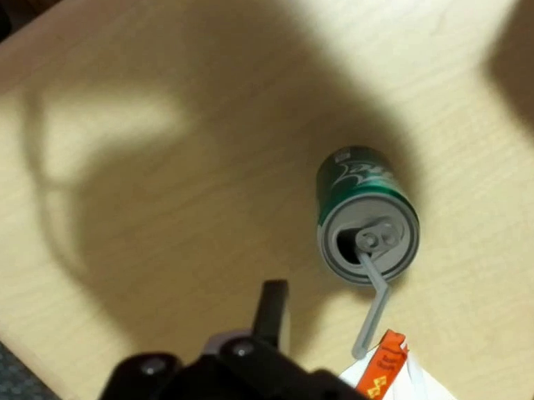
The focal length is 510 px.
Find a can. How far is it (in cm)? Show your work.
Position in the image: (369, 222)
Opposite edges: (318, 217), (416, 214)
Size in pixels = √((416 − 318)² + (217 − 214)²) = 98 px
True size ≈ 5.2 cm
Distance = focal length × true size / size in pixels = 510 × 5.2 / 98 = 27.1 cm
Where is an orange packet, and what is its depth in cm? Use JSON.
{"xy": [390, 355], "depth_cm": 42.0}
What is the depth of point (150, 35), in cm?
32.3
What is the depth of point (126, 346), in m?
0.416
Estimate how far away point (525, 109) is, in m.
0.348
